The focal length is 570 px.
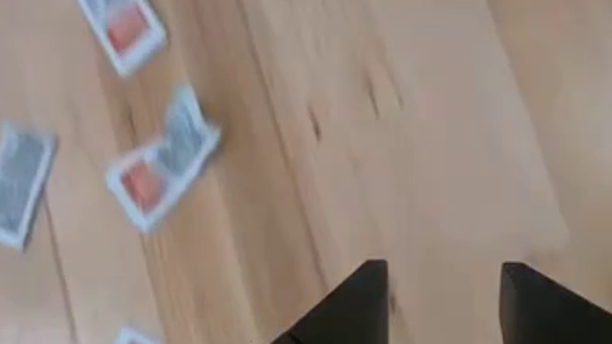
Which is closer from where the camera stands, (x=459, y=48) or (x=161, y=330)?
(x=459, y=48)

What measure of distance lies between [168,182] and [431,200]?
117 millimetres

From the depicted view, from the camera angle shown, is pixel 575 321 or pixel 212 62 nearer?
pixel 575 321

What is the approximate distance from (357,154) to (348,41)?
47 millimetres

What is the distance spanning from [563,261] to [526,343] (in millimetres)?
129

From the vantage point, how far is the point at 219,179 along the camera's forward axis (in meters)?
0.26

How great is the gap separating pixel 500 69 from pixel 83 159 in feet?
0.63

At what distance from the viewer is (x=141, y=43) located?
275 millimetres

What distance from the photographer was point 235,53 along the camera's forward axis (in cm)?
25.8

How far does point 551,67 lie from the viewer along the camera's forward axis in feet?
0.67

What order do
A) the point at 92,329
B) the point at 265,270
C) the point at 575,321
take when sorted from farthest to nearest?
1. the point at 92,329
2. the point at 265,270
3. the point at 575,321

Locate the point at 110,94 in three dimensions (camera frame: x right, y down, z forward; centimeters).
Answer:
(-8.9, -3.6, 28.1)

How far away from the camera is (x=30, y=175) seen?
293 millimetres

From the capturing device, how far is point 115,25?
282mm

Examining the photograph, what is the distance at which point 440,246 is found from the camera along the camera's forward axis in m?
0.21

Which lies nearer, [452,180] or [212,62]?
[452,180]

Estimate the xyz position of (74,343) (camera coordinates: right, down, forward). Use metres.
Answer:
(-0.103, 0.078, 0.275)

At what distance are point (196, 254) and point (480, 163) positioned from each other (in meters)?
0.13

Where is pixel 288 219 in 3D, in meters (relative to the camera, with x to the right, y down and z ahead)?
(-0.006, 0.020, 0.241)

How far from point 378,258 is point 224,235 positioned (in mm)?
68

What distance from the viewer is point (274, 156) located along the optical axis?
0.25 meters

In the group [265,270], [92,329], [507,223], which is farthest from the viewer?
[92,329]

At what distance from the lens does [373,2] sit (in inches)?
9.26
